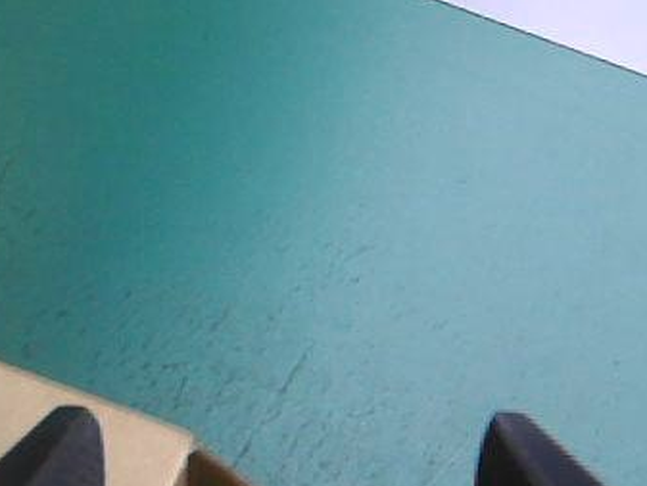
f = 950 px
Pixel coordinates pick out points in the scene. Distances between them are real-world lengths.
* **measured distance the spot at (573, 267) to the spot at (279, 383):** 18.2 centimeters.
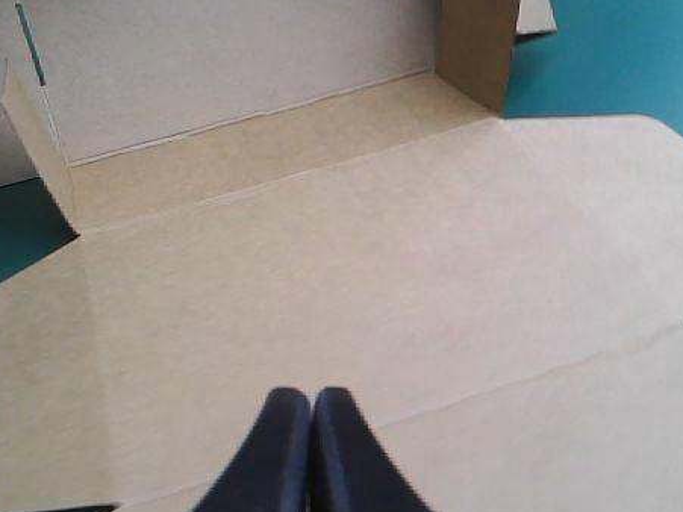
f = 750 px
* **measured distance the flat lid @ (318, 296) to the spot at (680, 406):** 17.5 centimeters.
